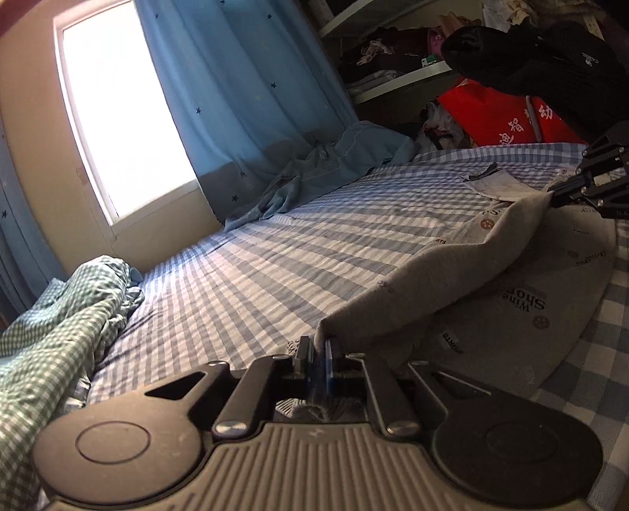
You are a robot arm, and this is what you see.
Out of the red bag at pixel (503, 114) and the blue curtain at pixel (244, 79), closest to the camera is the red bag.
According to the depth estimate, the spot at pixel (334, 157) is 136.9 cm from the camera.
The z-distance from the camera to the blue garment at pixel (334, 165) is 131.1 cm.
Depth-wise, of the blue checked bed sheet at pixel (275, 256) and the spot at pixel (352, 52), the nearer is the blue checked bed sheet at pixel (275, 256).
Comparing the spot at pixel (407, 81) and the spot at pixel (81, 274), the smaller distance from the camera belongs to the spot at pixel (81, 274).
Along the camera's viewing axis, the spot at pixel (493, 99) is 61.9 cm out.
